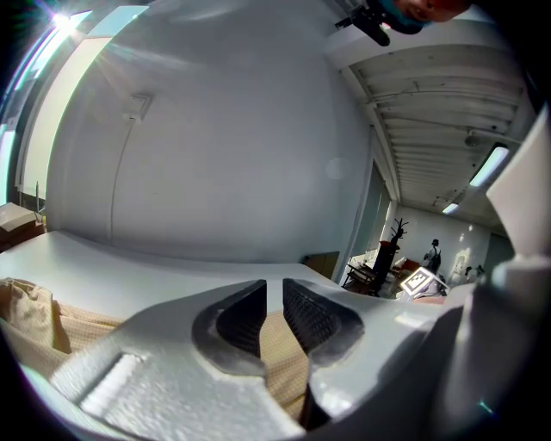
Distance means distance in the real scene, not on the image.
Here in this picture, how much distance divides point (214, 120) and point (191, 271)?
0.58 metres

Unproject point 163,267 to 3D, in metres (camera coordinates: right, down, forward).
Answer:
(-0.353, 0.154, 0.318)

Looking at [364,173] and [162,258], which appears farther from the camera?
[364,173]

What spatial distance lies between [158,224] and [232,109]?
0.56 metres

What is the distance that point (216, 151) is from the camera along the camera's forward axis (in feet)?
1.52

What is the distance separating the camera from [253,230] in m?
0.64

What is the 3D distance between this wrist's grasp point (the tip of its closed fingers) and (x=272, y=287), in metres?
0.35

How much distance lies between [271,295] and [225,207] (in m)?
0.39

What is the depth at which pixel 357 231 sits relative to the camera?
1456mm

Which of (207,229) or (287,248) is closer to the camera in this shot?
(207,229)

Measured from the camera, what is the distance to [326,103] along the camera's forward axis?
0.75 metres

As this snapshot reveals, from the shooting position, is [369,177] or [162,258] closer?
[162,258]

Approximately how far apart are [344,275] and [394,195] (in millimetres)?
3534

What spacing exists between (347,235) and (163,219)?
5.203ft

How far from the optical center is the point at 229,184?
0.53 meters

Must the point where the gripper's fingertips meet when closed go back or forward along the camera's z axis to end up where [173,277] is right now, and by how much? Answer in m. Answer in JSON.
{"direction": "forward", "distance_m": 0.188}

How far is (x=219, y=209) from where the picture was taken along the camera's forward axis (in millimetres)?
523

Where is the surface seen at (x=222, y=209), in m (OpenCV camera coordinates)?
(-0.226, -0.038, 0.531)

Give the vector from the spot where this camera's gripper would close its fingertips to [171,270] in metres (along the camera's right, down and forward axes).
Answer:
(-0.331, 0.107, 0.216)

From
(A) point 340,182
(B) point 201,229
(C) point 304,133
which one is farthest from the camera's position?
(A) point 340,182

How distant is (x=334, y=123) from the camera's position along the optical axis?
0.85 meters

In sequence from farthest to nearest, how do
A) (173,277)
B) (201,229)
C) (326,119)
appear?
(326,119)
(201,229)
(173,277)

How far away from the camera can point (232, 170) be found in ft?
1.71

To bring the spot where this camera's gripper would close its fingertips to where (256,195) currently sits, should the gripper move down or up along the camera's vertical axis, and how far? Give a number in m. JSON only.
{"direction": "up", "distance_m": 0.162}

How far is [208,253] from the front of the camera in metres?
0.53

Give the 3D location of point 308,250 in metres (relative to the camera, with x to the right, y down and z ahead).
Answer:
(0.251, 0.240, 0.951)

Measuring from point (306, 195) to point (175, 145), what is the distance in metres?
0.73
